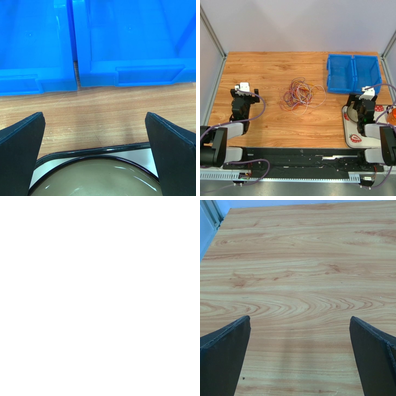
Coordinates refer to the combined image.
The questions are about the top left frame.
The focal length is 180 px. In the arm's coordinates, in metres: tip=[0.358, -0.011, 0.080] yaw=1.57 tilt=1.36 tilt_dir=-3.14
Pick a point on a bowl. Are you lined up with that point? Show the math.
Bowl: pixel (99, 180)
Going straight down, the gripper lands at: (95, 137)
Gap right in the picture: about 0.004 m
Gap up in the picture: about -0.048 m
Picture right, in the arm's axes = (cos(yaw), sin(yaw)) = (cos(1.57), sin(1.57)) = (0.001, 1.000)
Picture up, in the arm's axes = (-sin(yaw), cos(yaw)) = (-1.000, 0.001)
Move = gap right * picture right + gap up * picture up = 0.004 * (0.001, 1.000) + (-0.048) * (-1.000, 0.001) = (0.048, 0.004) m
Goal = tip + move = (0.358, -0.011) + (0.048, 0.004) = (0.406, -0.007) m
Distance to move = sqrt(0.048^2 + 0.004^2) = 0.048 m
Lined up (within 0.02 m)? 0.048 >= 0.02, so no
